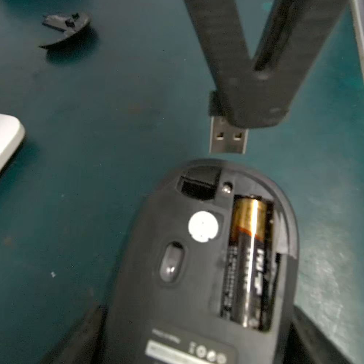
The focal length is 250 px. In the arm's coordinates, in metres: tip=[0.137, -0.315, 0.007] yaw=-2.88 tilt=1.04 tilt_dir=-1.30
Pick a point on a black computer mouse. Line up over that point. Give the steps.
Black computer mouse: at (201, 272)
Where the gripper would land: (195, 320)
Gap right in the image ≈ 0.002 m
Gap up in the image ≈ 0.009 m
Image right, in the arm's axes = (cos(yaw), sin(yaw)) = (cos(-2.88), sin(-2.88)) = (-0.966, -0.259)
Image up, in the arm's axes = (-sin(yaw), cos(yaw)) = (0.259, -0.966)
Move = gap right * image right + gap up * image up = 0.002 * (-0.966, -0.259) + 0.009 * (0.259, -0.966) = (0.000, -0.009) m
New position = tip + move = (0.137, -0.315) + (0.000, -0.009) = (0.137, -0.324) m
Distance to move = sqrt(0.000^2 + (-0.009)^2) = 0.009 m
Lined up to begin with (within 0.02 m)? 0.009 < 0.02, so yes
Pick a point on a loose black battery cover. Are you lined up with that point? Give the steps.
Loose black battery cover: at (67, 28)
Where the gripper would land: (195, 320)
Gap right in the image ≈ -0.106 m
Gap up in the image ≈ 0.203 m
Image right, in the arm's axes = (cos(yaw), sin(yaw)) = (cos(-2.88), sin(-2.88)) = (-0.966, -0.259)
Image up, in the arm's axes = (-sin(yaw), cos(yaw)) = (0.259, -0.966)
Move = gap right * image right + gap up * image up = -0.106 * (-0.966, -0.259) + 0.203 * (0.259, -0.966) = (0.155, -0.169) m
New position = tip + move = (0.137, -0.315) + (0.155, -0.169) = (0.292, -0.484) m
Distance to move = sqrt(0.155^2 + (-0.169)^2) = 0.229 m
Lined up (within 0.02 m)? 0.229 >= 0.02, so no
